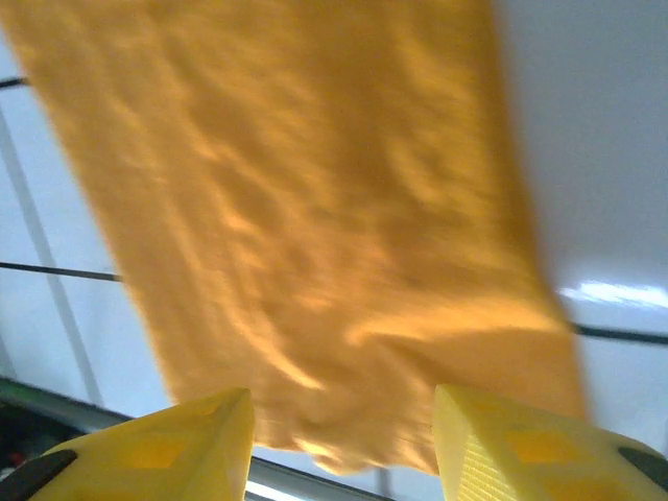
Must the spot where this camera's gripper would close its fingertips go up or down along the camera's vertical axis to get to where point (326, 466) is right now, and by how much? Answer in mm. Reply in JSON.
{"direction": "down", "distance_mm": 63}

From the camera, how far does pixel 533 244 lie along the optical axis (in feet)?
0.406

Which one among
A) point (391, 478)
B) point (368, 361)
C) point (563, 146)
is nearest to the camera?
point (563, 146)

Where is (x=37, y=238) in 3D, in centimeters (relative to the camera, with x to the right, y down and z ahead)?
(-17.1, -0.9, 23.5)

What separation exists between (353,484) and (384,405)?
0.059m

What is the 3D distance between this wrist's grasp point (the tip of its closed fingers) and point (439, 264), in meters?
0.062

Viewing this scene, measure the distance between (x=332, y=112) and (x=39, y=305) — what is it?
24.0cm

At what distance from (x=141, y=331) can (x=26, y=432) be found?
7.63 inches

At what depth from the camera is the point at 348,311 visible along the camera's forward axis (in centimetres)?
15.7

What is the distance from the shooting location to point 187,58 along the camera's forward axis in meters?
0.146

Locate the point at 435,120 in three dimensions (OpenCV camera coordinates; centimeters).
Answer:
(3.0, -3.9, 12.1)

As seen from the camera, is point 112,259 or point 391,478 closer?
point 391,478

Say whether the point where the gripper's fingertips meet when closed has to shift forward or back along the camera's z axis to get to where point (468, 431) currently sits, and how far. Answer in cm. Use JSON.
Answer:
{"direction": "back", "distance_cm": 2.4}

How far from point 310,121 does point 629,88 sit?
88 millimetres

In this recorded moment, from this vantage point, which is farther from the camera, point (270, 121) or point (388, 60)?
point (270, 121)

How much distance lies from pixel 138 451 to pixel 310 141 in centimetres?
10.2

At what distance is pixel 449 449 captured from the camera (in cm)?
8.1

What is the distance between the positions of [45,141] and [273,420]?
177 mm

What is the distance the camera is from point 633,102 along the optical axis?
10.2 cm

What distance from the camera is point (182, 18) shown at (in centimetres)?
14.2

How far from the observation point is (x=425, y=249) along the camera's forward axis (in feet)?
0.446

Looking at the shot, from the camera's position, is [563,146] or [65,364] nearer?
[563,146]

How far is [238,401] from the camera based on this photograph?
0.272ft

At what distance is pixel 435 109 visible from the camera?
11.9 cm

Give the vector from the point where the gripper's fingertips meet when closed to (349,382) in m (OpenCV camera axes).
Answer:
(0.004, 0.018, 0.076)

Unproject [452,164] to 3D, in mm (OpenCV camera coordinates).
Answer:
(36, -27, 124)

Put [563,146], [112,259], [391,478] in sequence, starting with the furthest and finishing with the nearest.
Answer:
[112,259] > [391,478] > [563,146]
